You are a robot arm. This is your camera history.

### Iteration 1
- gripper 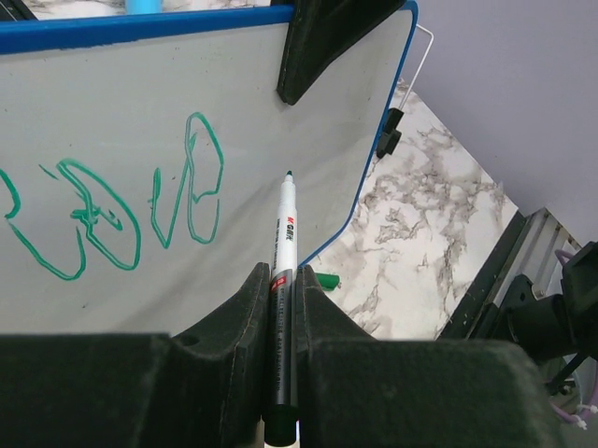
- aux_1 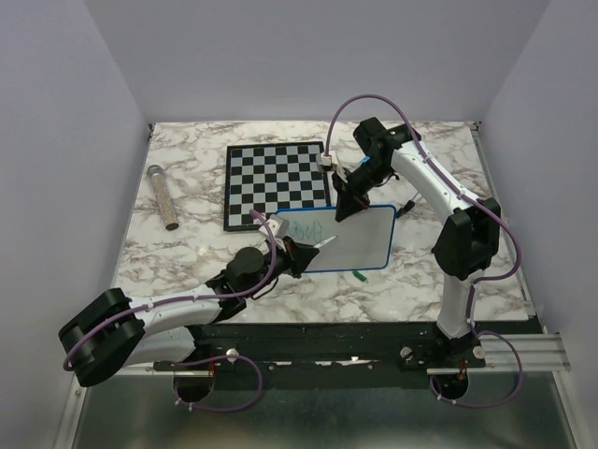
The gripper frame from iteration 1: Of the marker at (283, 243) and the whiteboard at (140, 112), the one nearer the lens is the whiteboard.

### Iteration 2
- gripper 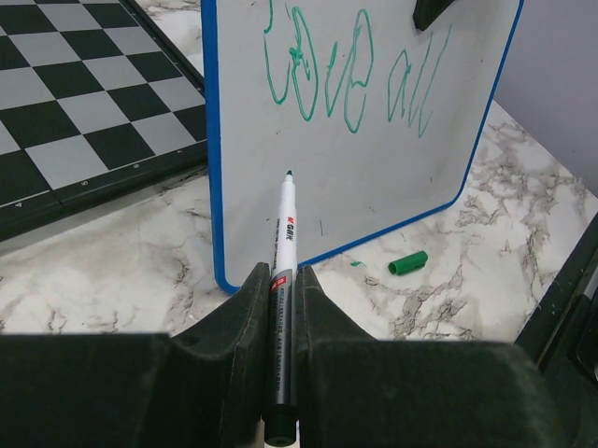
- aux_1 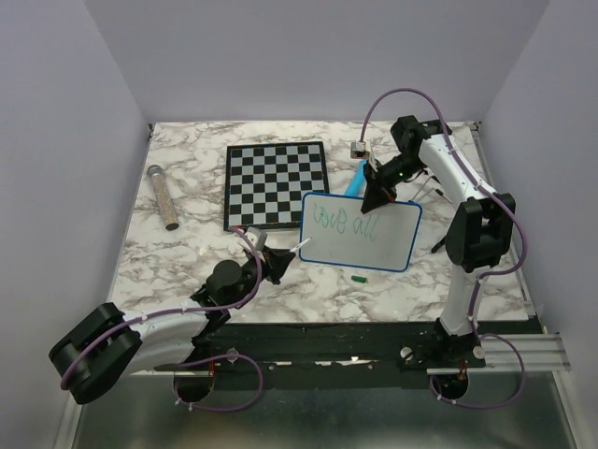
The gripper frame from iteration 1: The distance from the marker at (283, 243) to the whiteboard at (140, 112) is 7.0 cm.
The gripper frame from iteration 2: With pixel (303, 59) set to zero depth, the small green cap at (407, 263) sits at 11.6 cm.
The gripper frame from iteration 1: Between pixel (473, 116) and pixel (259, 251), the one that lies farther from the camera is pixel (473, 116).
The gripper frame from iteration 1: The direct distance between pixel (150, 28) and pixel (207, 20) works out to 2.2 cm.
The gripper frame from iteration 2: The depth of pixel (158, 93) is 30.1 cm.
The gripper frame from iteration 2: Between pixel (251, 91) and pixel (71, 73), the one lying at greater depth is pixel (71, 73).
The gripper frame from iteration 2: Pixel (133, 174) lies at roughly 25.3 cm from the camera.
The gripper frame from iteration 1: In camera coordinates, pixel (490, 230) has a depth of 53.1 cm.
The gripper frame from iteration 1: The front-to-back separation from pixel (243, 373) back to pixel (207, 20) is 4.9 cm.
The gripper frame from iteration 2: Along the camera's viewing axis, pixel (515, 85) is 63.5 cm out.
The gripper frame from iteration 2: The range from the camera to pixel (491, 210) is 43.9 cm.
